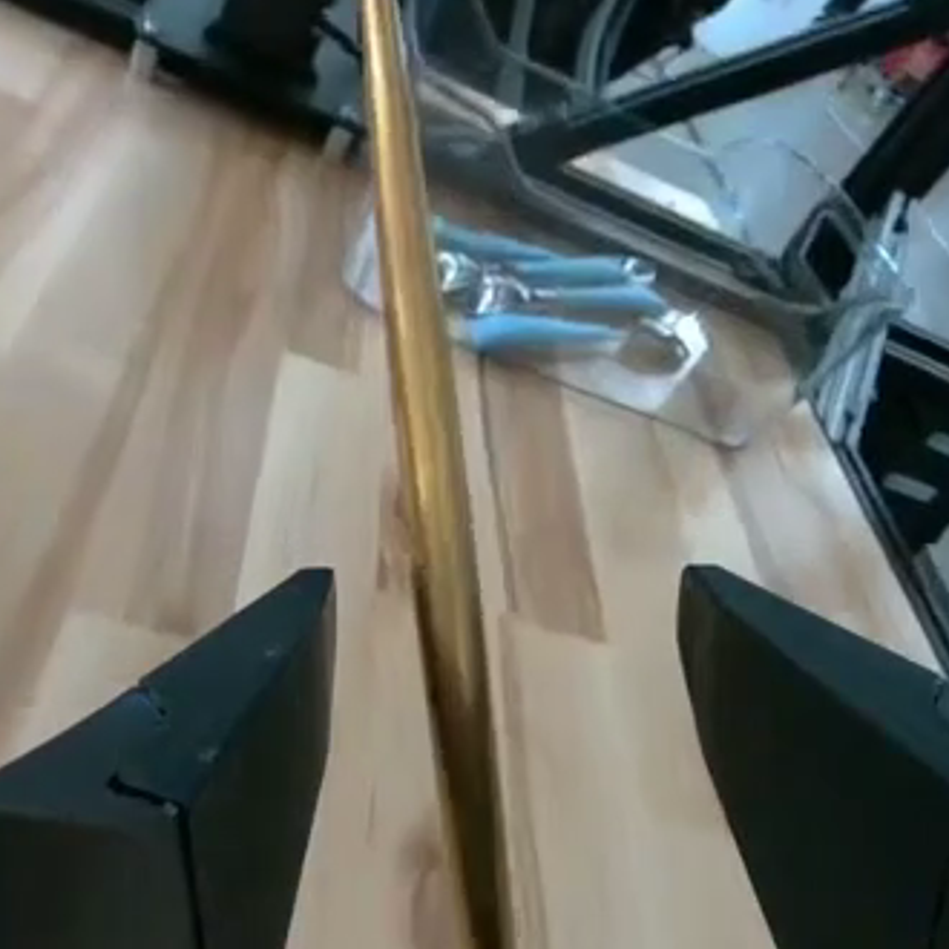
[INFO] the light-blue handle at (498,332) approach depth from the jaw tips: 0.33 metres
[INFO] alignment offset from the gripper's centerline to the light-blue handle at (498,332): right: 0.02 metres / down: 0.04 metres
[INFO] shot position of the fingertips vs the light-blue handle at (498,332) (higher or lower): lower
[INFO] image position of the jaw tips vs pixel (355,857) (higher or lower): higher
